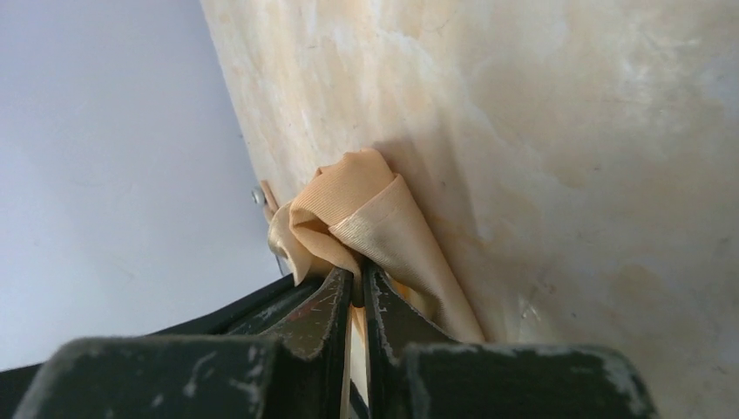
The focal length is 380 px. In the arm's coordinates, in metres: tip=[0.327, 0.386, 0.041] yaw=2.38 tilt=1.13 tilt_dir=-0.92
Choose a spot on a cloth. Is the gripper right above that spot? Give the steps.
Cloth: at (352, 218)
Where the gripper would land: (359, 264)
Offset right in the image ≈ 0.006 m
Offset up in the image ≈ 0.030 m
Image right, in the arm's axes = (cos(yaw), sin(yaw)) = (cos(2.38), sin(2.38)) = (-0.724, 0.690)
Image up, in the arm's axes = (-sin(yaw), cos(yaw)) = (-0.690, -0.724)
Move = offset right · image right + offset up · image up = 0.006 · (-0.724, 0.690) + 0.030 · (-0.690, -0.724) = (-0.025, -0.018) m
Goal = tip + move = (0.327, 0.386) + (-0.025, -0.018) = (0.302, 0.368) m
Distance to move = √((-0.025)² + (-0.018)²) = 0.031 m
Lined up (within 0.02 m)? 0.031 ≥ 0.02, so no
